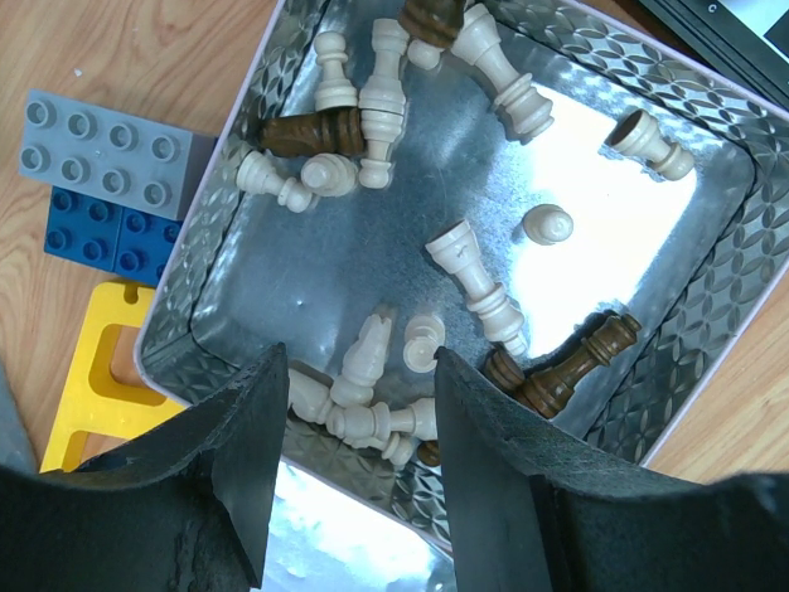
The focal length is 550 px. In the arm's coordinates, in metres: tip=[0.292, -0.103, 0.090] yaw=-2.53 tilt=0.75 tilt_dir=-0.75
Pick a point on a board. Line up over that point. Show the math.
Board: at (766, 37)
Where the gripper would land: (396, 307)
Gap right in the image ~ 0.119 m
Gap up in the image ~ 0.097 m
Image right, in the arm's axes = (cos(yaw), sin(yaw)) = (cos(-2.53), sin(-2.53)) = (-0.819, -0.574)
Image up, in the arm's axes = (-sin(yaw), cos(yaw)) = (0.574, -0.819)
Move = gap right * image right + gap up * image up = 0.119 * (-0.819, -0.574) + 0.097 * (0.574, -0.819) = (-0.042, -0.148) m
Goal = tip + move = (0.292, -0.103) + (-0.042, -0.148) = (0.250, -0.251) m
Length of the move = sqrt((-0.042)**2 + (-0.148)**2) = 0.154 m
Already lined up (within 0.02 m)? 0.154 >= 0.02, so no
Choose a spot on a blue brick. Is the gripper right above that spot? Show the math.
Blue brick: at (83, 217)
Where the gripper would land: (396, 307)
Gap right in the image ~ -0.125 m
Gap up in the image ~ 0.035 m
Image right, in the arm's axes = (cos(yaw), sin(yaw)) = (cos(-2.53), sin(-2.53)) = (-0.819, -0.574)
Image up, in the arm's axes = (-sin(yaw), cos(yaw)) = (0.574, -0.819)
Move = gap right * image right + gap up * image up = -0.125 * (-0.819, -0.574) + 0.035 * (0.574, -0.819) = (0.122, 0.043) m
Goal = tip + move = (0.292, -0.103) + (0.122, 0.043) = (0.414, -0.060) m
Length of the move = sqrt(0.122**2 + 0.043**2) = 0.129 m
Lined up (within 0.02 m)? 0.129 >= 0.02, so no
